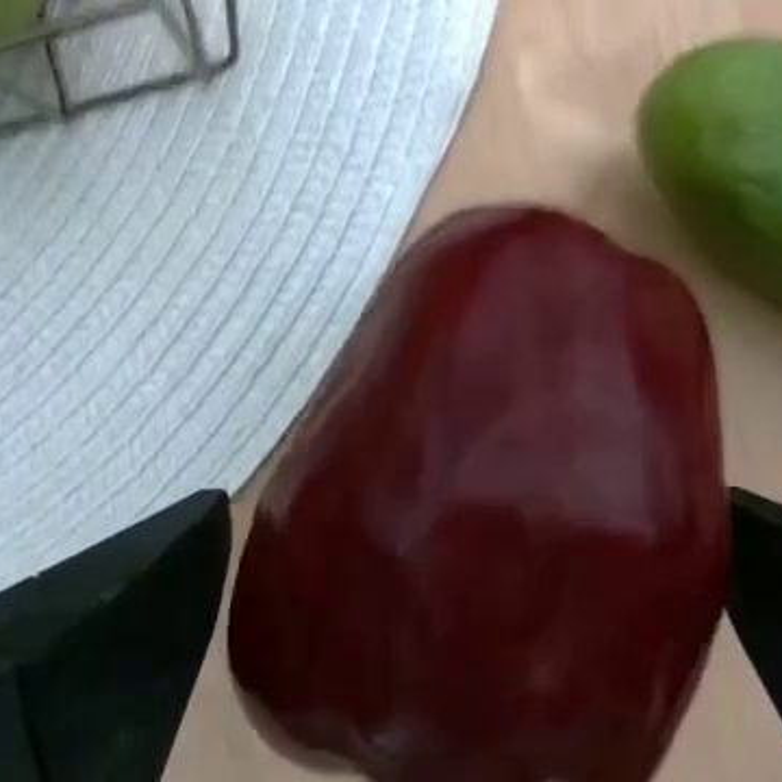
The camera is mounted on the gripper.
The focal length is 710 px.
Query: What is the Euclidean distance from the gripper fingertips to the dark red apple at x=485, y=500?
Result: Approximately 2.8 centimeters
